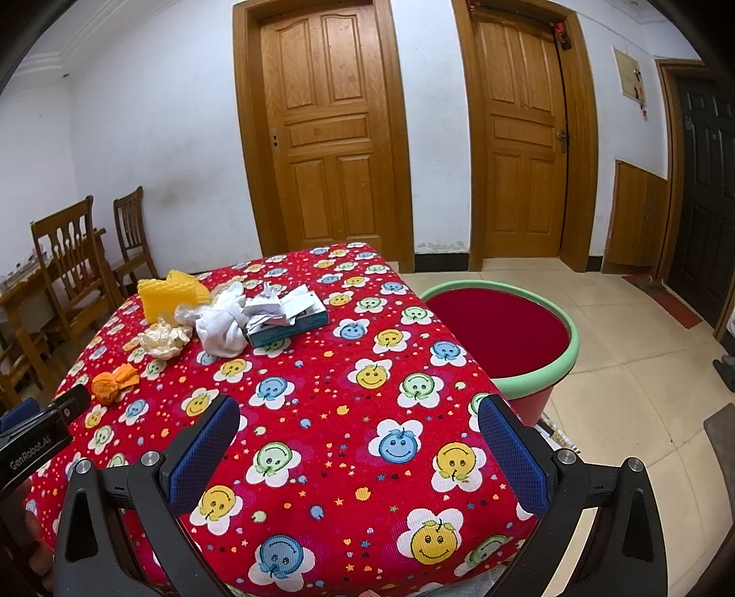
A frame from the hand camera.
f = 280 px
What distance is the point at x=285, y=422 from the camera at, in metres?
Somewhere near 0.201 m.
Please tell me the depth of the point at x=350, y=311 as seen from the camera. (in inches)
13.1 in from the camera.
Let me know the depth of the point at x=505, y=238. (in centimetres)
It's 180.8 cm away.
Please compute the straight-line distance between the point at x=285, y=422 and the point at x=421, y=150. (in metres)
I'd say 1.580 m.
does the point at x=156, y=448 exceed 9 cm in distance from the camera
Yes.
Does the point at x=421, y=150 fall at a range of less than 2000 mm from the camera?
Yes.
